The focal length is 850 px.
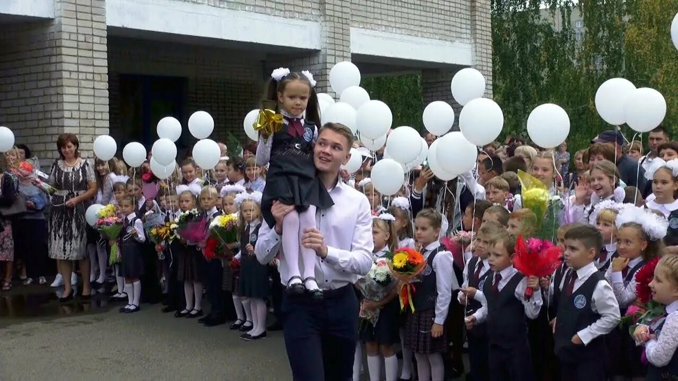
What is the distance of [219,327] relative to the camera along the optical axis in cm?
888

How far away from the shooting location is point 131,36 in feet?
41.3

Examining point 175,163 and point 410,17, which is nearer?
point 175,163

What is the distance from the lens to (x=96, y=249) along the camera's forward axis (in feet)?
36.7

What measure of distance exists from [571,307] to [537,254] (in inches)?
14.5

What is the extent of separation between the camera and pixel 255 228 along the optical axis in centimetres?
803

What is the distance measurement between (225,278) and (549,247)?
14.4ft

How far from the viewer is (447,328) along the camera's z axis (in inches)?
255

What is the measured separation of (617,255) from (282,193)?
265 centimetres

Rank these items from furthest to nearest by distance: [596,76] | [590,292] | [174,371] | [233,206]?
[596,76], [233,206], [174,371], [590,292]

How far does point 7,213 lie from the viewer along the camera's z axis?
1062cm

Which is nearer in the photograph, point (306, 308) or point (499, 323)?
point (306, 308)

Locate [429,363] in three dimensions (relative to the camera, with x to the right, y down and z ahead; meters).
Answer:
(0.70, 1.34, 6.58)

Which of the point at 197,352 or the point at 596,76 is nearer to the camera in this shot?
the point at 197,352

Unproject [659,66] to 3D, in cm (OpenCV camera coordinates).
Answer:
(850, -328, 2261)

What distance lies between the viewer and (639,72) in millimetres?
23891

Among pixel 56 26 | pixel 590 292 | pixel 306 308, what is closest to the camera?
pixel 306 308

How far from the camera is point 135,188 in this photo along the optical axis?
405 inches

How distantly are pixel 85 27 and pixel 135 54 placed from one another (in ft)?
14.0

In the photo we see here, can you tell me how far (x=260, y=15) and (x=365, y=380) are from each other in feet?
24.8

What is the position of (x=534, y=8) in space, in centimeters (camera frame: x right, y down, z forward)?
(590, -549, 2567)

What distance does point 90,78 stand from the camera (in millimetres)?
10969

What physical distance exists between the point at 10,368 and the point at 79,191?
3319 mm
